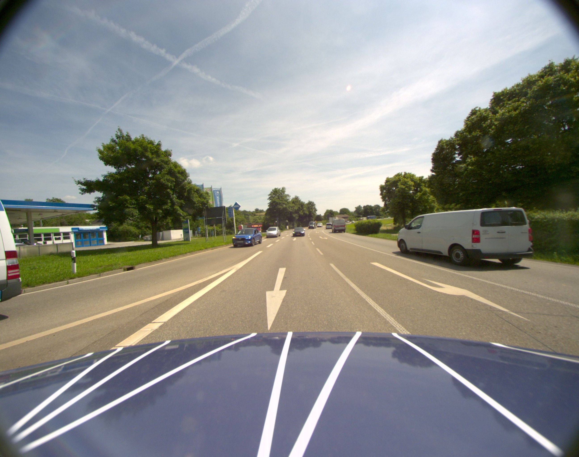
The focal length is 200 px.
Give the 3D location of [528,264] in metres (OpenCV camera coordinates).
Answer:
(6.26, 0.88, 5.34)

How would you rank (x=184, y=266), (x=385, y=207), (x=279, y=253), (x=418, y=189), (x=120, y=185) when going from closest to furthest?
1. (x=184, y=266)
2. (x=279, y=253)
3. (x=120, y=185)
4. (x=418, y=189)
5. (x=385, y=207)

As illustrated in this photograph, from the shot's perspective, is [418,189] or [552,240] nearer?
[552,240]

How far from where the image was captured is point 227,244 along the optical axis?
67.1ft

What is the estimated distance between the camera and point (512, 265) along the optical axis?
521 centimetres

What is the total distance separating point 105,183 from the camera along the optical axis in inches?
722

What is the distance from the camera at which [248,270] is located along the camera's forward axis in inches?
333

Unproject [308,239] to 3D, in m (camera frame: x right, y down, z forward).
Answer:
(2.03, 1.07, 23.63)

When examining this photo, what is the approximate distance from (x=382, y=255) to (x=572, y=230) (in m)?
6.25

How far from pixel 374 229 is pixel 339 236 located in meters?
4.60

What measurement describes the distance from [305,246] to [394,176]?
21417 mm

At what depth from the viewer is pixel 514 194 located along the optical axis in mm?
10745

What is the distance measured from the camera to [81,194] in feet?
65.6

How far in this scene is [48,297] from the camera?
20.9 ft

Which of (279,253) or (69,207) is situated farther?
(69,207)

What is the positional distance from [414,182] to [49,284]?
34.9 meters

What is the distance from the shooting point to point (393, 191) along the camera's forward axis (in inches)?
1191

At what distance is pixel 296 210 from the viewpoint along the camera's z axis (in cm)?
7936

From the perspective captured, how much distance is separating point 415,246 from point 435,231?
1.56 m

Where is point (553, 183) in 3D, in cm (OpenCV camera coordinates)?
(1270, -229, 982)

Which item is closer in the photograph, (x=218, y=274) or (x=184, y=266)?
(x=218, y=274)

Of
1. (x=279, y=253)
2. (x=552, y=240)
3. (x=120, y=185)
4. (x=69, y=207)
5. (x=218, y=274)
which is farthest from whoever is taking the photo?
(x=69, y=207)

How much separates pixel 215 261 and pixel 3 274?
24.6 ft
